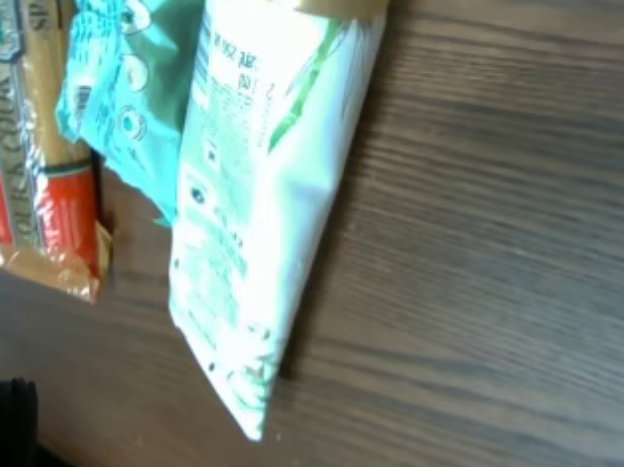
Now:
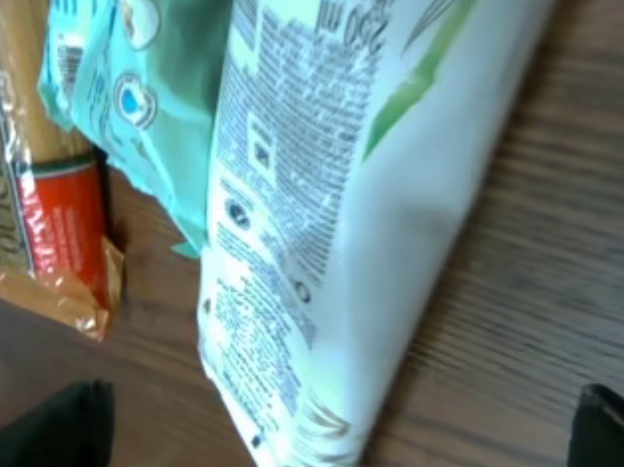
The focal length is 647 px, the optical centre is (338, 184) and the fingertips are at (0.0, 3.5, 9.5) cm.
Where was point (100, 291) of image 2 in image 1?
[93, 264]
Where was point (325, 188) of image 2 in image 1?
[247, 174]
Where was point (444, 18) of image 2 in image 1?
[303, 83]
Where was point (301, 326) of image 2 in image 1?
[238, 265]
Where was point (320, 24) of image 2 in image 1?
[240, 86]
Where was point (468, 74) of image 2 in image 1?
[319, 110]
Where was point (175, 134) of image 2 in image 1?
[157, 144]
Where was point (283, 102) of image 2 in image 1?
[223, 125]
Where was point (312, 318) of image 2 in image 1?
[244, 258]
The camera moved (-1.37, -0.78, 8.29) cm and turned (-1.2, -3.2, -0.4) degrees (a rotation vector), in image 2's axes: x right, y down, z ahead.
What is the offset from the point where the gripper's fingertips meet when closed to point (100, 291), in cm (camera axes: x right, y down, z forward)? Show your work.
In image 1: (93, 264)
Lens distortion: small
Corrected for the turn = (93, 264) rotated by (1.2, 3.2, 0.4) degrees = (134, 247)
Parallax in y = 247 − 291 = -44 px
Pixels from centre = 247 − 184 = 63 px
Depth = (focal length × move down − pixels from centre × move ahead) ÷ parallax = (647 × (-0.78) − 63 × 8.29) ÷ (-44) = (-504.66 − 522.27) ÷ (-44) = -1026.93 ÷ (-44) = 23.3 cm
Right of the camera = (x − centre x) × depth ÷ focal length = (100 − 338) × 23.3 ÷ 647 = -8.6 cm
Down from the camera = (y − centre y) × depth ÷ focal length = (291 − 184) × 23.3 ÷ 647 = 3.9 cm
Offset = (right, down, depth) − fingertips = (-8.6, 3.9, 23.3) − (0.0, 3.5, 9.5) = (-8.6, 0.4, 13.8) cm
Between the fingers? no
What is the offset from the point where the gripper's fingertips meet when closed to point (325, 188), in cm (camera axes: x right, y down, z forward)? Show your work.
In image 1: (247, 174)
Lens distortion: small
Corrected for the turn = (247, 174) rotated by (1.2, 3.2, 0.4) degrees = (284, 160)
Parallax in x = 284 − 325 = -41 px
Pixels from centre = 284 − 338 = -54 px
Depth = (focal length × move right − pixels from centre × move ahead) ÷ parallax = (647 × (-1.37) − (-54) × 8.29) ÷ (-41) = (-886.39 − (-447.66)) ÷ (-41) = -438.73 ÷ (-41) = 10.7 cm
Right of the camera = (x − centre x) × depth ÷ focal length = (325 − 338) × 10.7 ÷ 647 = -0.2 cm
Down from the camera = (y − centre y) × depth ÷ focal length = (188 − 184) × 10.7 ÷ 647 = 0.1 cm
Offset = (right, down, depth) − fingertips = (-0.2, 0.1, 10.7) − (0.0, 3.5, 9.5) = (-0.2, -3.4, 1.2) cm
Between the fingers? no
